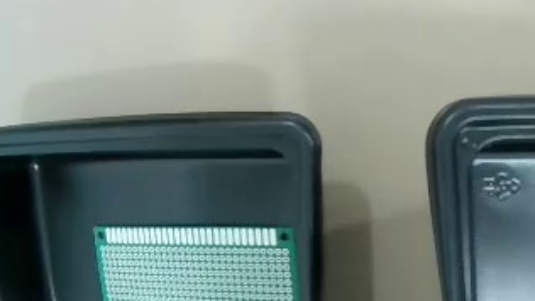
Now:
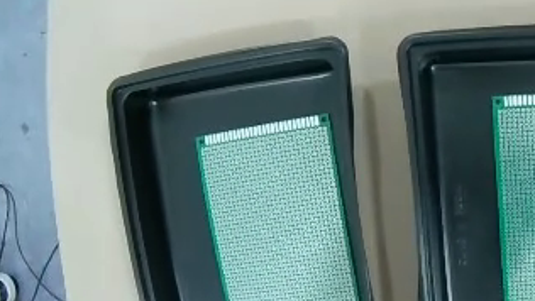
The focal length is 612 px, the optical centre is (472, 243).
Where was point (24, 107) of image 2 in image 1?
hidden
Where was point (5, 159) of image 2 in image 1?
out of view
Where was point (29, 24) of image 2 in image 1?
out of view
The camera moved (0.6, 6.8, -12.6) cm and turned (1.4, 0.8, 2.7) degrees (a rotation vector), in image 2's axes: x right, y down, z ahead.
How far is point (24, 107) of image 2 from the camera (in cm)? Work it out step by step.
Match in image 1: hidden, so can't triangulate
Estimated depth ≈ 115.1 cm
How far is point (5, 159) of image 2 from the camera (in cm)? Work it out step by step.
Match in image 1: out of view, so can't triangulate
Estimated depth ≈ 117.9 cm
